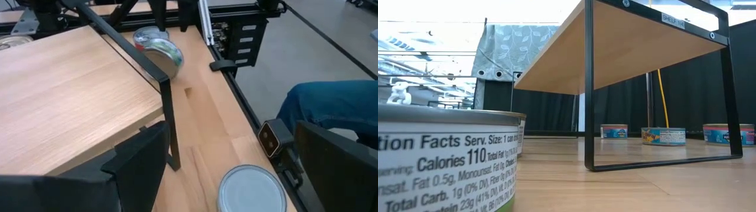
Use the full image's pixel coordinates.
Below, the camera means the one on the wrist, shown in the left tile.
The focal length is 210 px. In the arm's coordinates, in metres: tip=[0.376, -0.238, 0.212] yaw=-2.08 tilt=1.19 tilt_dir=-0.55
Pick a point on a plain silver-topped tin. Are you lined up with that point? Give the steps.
Plain silver-topped tin: pixel (252, 189)
Where the gripper would land if lowered vertically: (214, 192)
Gap right in the image ≈ 0.061 m
Gap up in the image ≈ 0.055 m
Image right, in the arm's axes = (cos(yaw), sin(yaw)) = (cos(-2.08), sin(-2.08)) = (-0.487, -0.873)
Image up, in the arm's axes = (-sin(yaw), cos(yaw)) = (0.873, -0.487)
Move = gap right × image right + gap up × image up = 0.061 × (-0.487, -0.873) + 0.055 × (0.873, -0.487) = (0.018, -0.080) m
New position = tip + move = (0.376, -0.238) + (0.018, -0.080) = (0.394, -0.318) m
Distance to move = √(0.018² + (-0.080)²) = 0.082 m
Lined up (within 0.02 m)? 0.082 ≥ 0.02, so no
